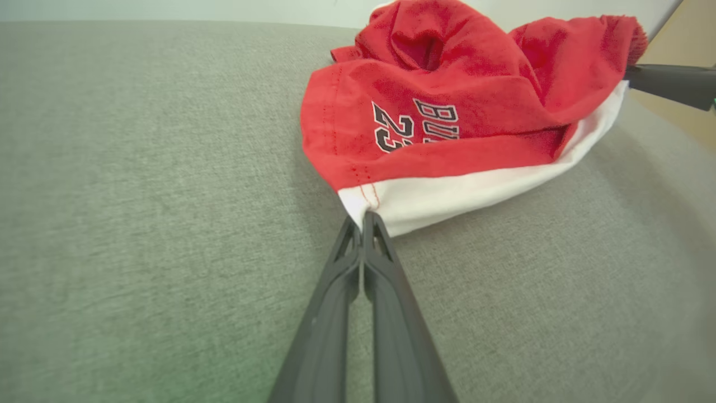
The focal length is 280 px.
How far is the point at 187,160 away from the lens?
0.13 meters

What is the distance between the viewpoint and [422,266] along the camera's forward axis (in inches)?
4.88

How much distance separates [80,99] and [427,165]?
0.621 feet

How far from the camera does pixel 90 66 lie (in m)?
0.17

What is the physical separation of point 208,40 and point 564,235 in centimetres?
29.6

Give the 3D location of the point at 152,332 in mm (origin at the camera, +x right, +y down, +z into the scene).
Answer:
(-66, 45, 87)

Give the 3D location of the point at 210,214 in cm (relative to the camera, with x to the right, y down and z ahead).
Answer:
(-6.1, 0.9, 11.5)

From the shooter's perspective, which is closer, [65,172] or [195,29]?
[65,172]

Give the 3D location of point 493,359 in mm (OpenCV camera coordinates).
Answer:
(55, 67, 108)

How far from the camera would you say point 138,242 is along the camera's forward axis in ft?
0.34

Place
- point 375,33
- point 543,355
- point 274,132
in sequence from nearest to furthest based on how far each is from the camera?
point 543,355 < point 274,132 < point 375,33

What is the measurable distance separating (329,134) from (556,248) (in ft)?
0.47

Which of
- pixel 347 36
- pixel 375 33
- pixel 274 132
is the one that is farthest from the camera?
pixel 347 36

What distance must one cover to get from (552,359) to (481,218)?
0.231 ft

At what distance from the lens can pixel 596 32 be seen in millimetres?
182

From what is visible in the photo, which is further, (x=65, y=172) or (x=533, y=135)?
(x=533, y=135)

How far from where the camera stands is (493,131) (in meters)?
0.16

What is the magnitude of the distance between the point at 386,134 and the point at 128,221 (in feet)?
0.39

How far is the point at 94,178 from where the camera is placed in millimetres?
114

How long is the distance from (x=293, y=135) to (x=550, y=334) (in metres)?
0.16

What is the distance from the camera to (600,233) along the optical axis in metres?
0.17

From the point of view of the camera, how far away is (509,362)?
10.9cm
